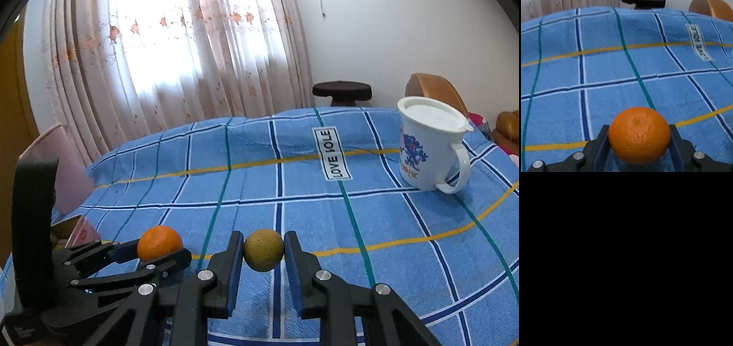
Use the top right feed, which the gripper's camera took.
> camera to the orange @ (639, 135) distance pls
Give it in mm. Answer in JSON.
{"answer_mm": 91}
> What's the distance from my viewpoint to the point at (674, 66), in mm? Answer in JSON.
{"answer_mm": 220}
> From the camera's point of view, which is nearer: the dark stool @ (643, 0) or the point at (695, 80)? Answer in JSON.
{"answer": "point at (695, 80)"}
